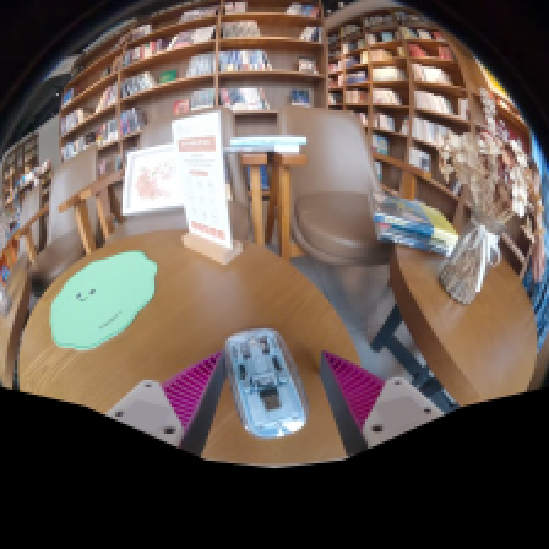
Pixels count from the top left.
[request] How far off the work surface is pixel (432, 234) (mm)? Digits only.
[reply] 34
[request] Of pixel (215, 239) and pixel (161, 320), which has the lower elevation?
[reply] pixel (161, 320)
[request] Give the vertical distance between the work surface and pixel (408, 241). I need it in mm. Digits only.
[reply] 16
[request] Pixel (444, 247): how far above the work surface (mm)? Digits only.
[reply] 20
